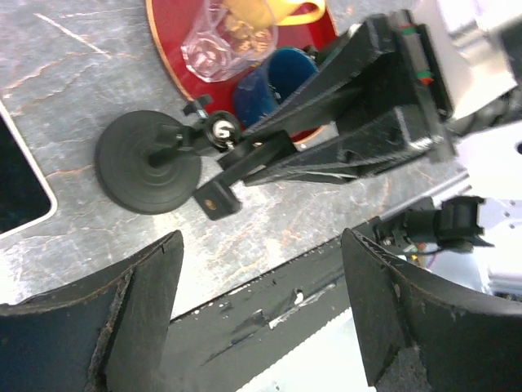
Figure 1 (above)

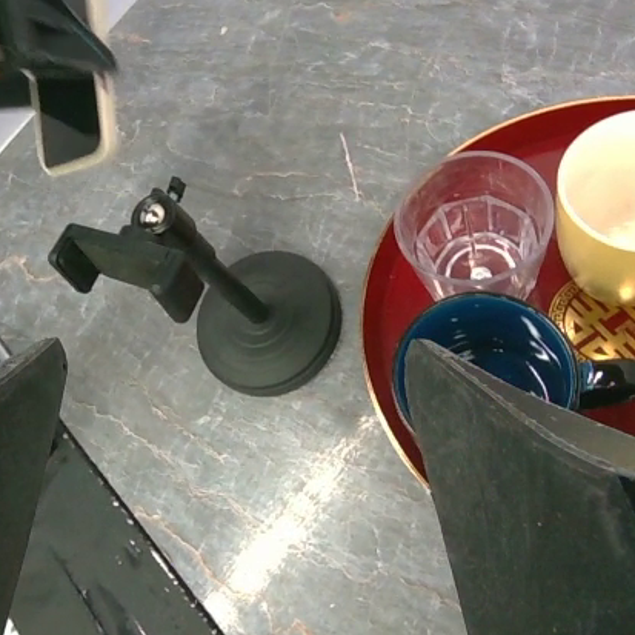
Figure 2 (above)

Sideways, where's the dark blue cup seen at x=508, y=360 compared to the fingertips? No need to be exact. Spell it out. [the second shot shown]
Right: six inches
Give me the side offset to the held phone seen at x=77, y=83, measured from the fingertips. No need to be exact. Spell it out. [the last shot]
Left: four inches
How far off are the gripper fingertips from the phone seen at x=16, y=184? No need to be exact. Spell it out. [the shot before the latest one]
Ten inches
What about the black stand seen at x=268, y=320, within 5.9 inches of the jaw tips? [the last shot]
No
